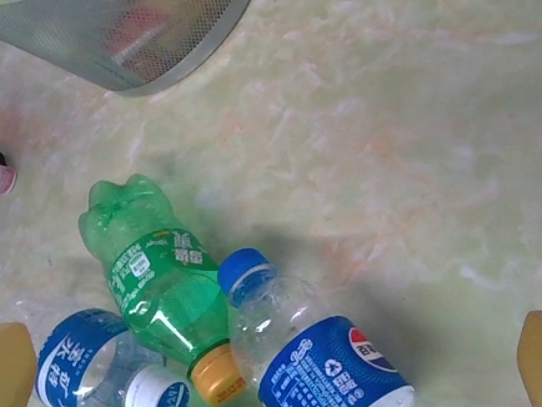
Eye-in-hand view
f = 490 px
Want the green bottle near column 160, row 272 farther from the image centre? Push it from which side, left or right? right
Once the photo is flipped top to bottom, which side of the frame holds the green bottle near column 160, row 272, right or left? left
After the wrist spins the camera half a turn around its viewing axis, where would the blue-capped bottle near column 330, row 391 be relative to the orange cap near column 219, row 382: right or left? left
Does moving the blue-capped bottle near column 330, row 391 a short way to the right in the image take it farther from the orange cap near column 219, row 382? yes
